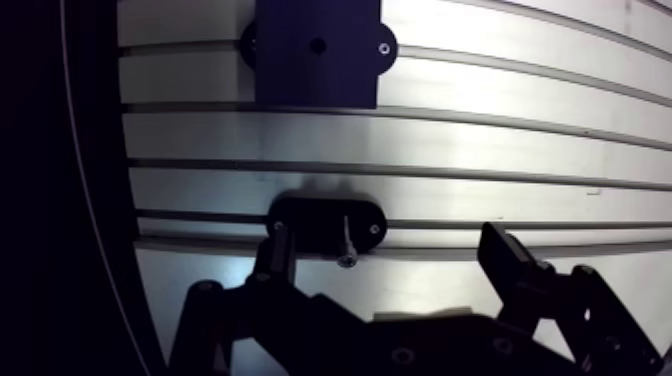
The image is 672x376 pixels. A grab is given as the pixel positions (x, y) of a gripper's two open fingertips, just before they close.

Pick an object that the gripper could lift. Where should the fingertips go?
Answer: [[324, 240], [366, 238]]

